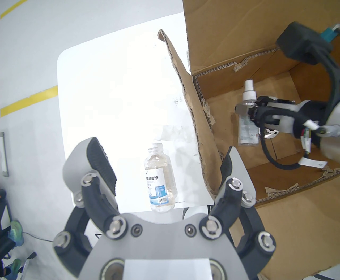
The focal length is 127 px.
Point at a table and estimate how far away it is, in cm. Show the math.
Position in the image: (106, 79)
Opposite edges: (115, 32), (144, 211)
Span in pixels = sqrt((144 - 115)**2 + (211 - 32)**2) = 181 px
True span ~ 58.8 cm
Depth = focal length * true span / span in pixels = 127 * 58.8 / 181 = 41.3 cm
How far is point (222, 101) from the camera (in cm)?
35.6
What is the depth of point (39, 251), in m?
1.123
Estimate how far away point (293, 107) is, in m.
0.164
